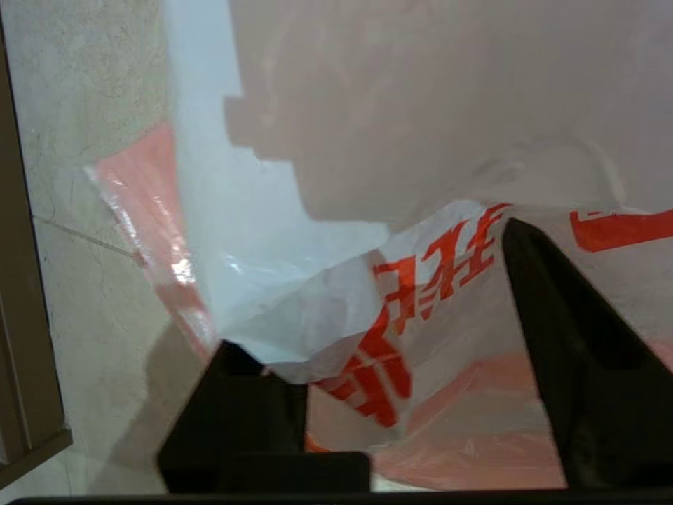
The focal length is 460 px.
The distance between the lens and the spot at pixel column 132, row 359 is 0.307 metres.
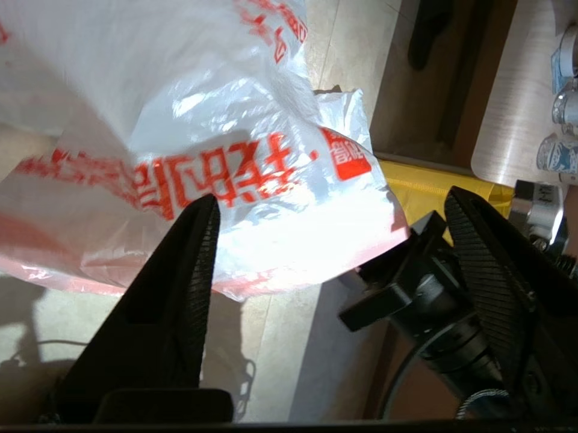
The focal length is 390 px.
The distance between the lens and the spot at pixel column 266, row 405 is 1.093 metres.
